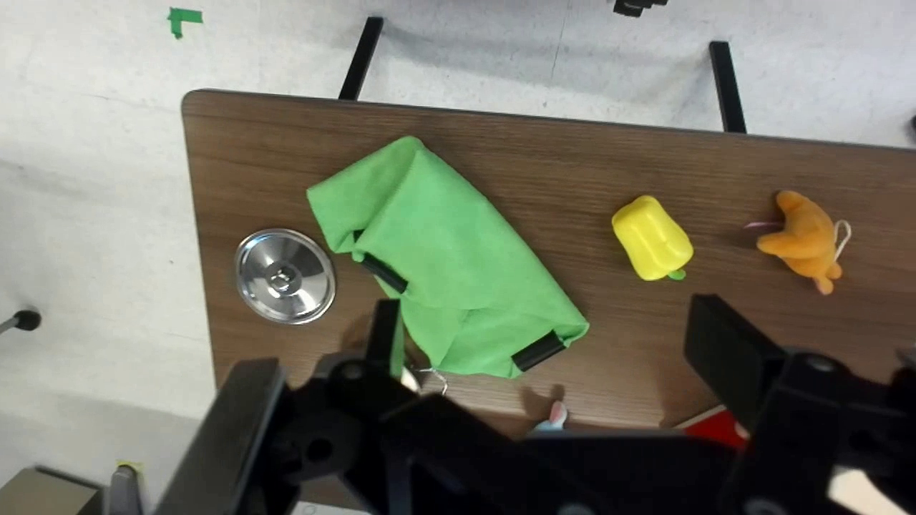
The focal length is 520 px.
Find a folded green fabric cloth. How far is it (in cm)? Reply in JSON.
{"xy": [459, 265], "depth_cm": 44.5}
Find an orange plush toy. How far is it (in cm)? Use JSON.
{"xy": [805, 239], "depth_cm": 38.3}
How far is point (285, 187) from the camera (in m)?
0.452
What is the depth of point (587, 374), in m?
0.487
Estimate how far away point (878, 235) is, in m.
0.406
